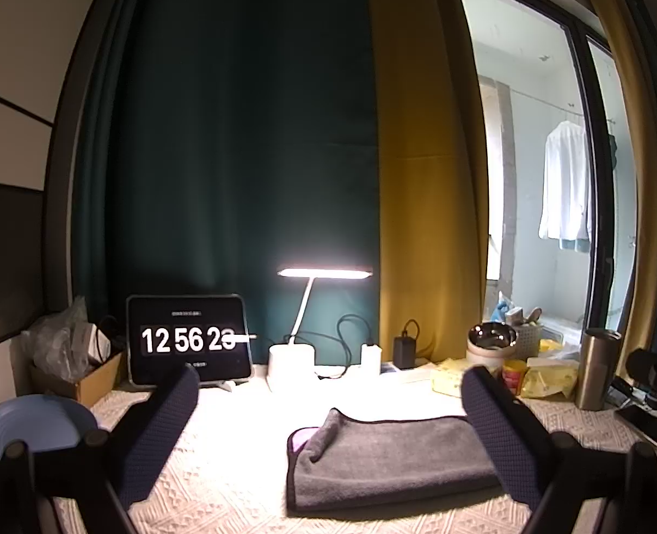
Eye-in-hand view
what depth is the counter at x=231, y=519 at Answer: About 0.273 meters from the camera.
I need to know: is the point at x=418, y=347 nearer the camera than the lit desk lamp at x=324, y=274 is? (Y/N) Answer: N
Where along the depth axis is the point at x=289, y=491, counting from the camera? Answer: I'd say 0.320 meters.
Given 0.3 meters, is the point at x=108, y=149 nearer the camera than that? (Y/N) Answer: N
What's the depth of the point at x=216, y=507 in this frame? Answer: The camera is 0.287 meters from the point at x=216, y=507.
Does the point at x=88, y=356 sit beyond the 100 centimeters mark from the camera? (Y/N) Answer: N
